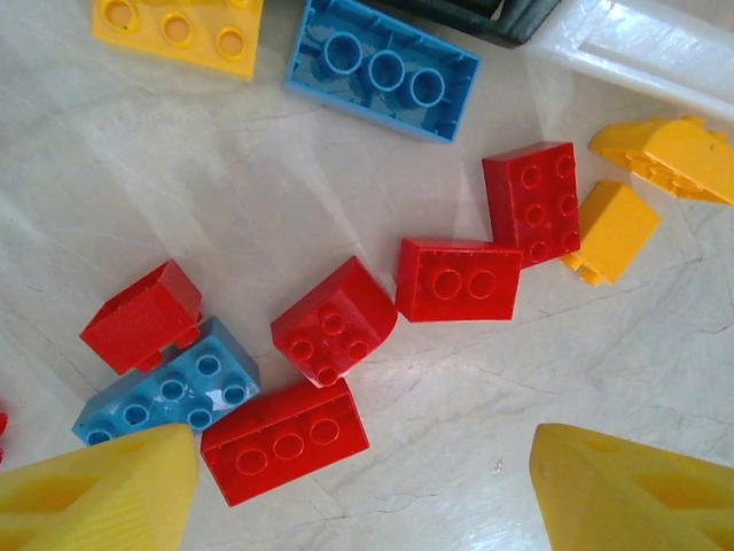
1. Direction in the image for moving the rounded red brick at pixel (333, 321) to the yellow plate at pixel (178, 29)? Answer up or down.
Up.
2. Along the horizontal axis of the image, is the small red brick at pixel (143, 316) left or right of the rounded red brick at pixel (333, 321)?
Left.
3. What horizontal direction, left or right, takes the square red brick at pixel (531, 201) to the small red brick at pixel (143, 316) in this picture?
Left.
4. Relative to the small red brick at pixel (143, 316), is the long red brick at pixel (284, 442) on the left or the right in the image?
Right.
